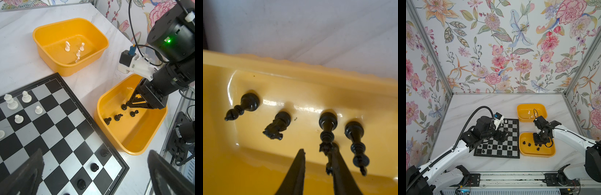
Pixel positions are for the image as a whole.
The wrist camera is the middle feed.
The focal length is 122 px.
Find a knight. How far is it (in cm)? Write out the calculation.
Pixel: (279, 124)
Endpoints: (270, 138), (289, 114)
Size in the image = √((289 − 270)² + (138 − 114)²) = 31 px
Actual size ≈ 3.0 cm
Depth = focal length × actual size ÷ size in the image = 122 × 3.0 ÷ 31 = 11.8 cm
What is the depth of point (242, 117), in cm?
14.8
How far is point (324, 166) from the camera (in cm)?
15.9
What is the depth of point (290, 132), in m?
0.146
